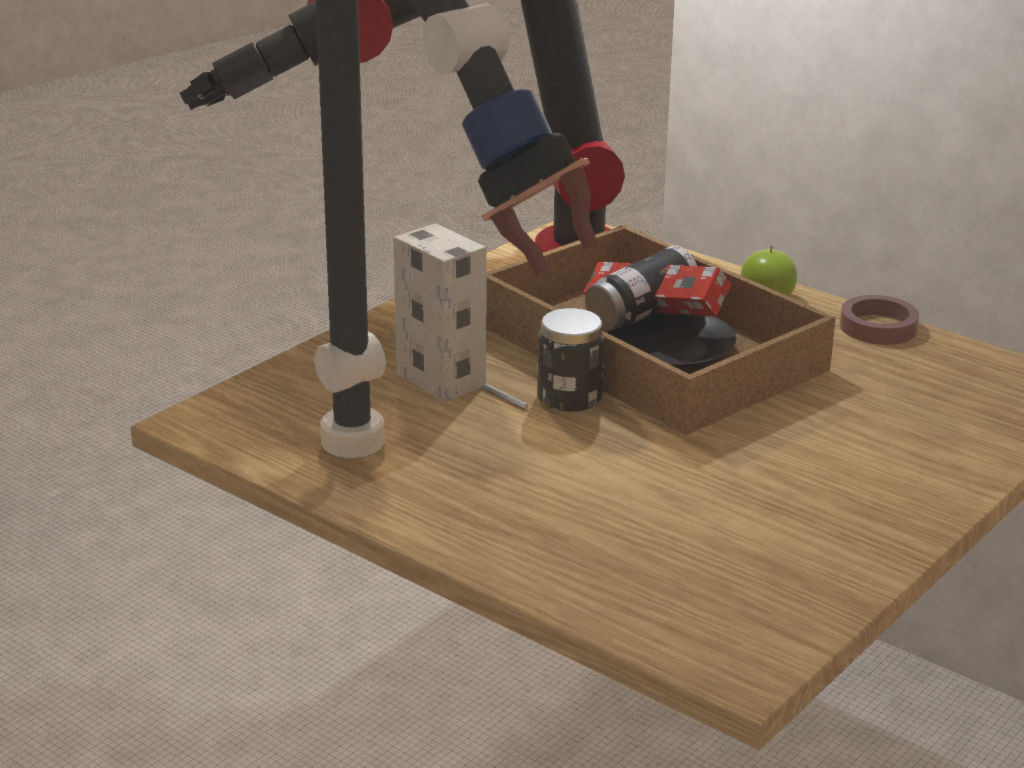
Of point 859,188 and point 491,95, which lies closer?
point 491,95

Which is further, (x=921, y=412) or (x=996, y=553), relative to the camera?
(x=996, y=553)

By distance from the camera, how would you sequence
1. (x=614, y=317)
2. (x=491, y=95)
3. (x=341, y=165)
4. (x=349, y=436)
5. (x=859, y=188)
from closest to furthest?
1. (x=491, y=95)
2. (x=341, y=165)
3. (x=349, y=436)
4. (x=614, y=317)
5. (x=859, y=188)

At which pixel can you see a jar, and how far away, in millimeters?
(633, 288), 2255 millimeters

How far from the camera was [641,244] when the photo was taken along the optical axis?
2.433m

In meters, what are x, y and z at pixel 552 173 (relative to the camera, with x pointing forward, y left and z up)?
(1.623, -0.037, 0.193)

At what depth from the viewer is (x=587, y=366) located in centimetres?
211.1

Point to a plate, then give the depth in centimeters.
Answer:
[679, 337], 230.6 centimeters

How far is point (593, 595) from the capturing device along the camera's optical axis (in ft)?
5.912

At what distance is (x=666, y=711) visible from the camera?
280.2cm

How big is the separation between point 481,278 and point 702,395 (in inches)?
11.74

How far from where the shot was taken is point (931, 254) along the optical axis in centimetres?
264.0

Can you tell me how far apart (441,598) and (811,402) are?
1.083 m

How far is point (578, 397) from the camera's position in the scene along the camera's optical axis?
212.6cm

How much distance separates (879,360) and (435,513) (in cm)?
66.9

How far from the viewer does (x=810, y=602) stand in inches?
70.65

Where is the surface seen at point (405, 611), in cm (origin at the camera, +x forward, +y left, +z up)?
(303.4, 18.2, -39.0)

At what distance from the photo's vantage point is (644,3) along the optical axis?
6.318m

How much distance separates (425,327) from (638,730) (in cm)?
91.8
